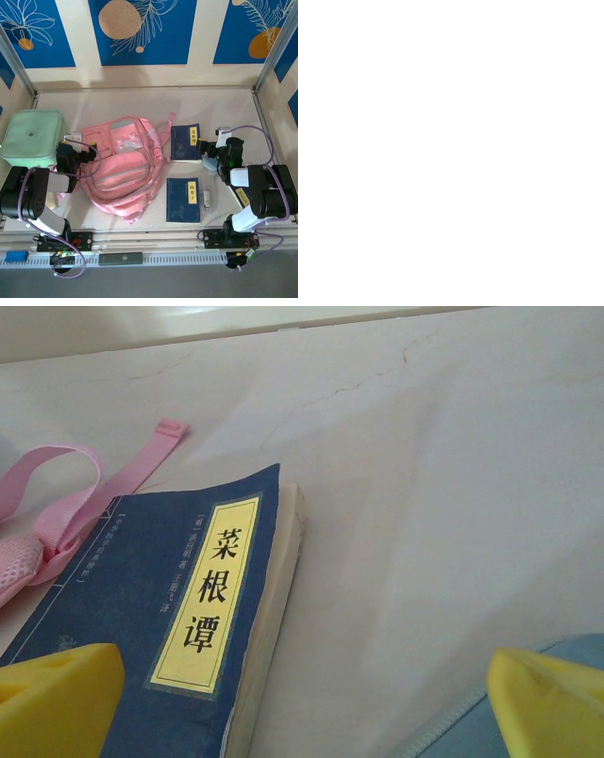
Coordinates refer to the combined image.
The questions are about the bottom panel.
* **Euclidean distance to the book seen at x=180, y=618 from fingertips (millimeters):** 92
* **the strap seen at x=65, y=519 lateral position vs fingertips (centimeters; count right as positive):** -14.3
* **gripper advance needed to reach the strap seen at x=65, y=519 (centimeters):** 12.8
